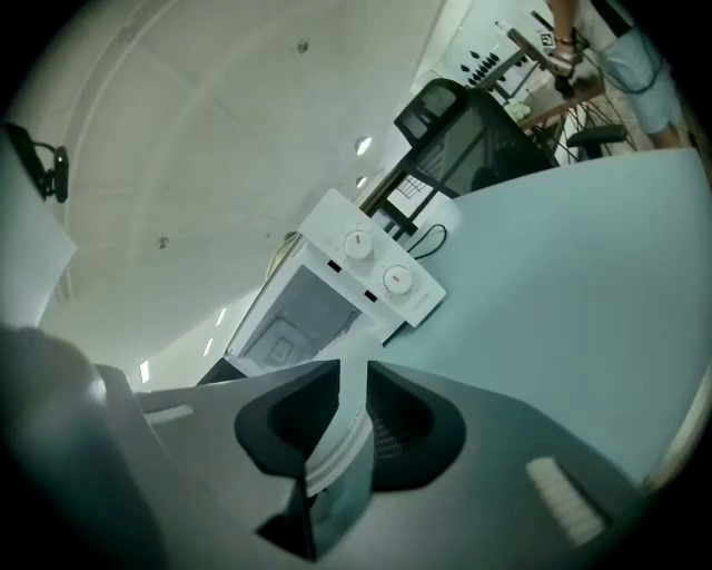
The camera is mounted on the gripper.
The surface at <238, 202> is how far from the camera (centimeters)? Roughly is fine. 282 cm
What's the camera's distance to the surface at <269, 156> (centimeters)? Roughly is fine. 263 cm
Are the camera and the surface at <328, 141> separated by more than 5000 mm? no
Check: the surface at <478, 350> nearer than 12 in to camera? yes
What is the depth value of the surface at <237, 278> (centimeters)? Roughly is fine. 347 cm
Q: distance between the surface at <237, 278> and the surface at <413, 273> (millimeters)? 4252 mm
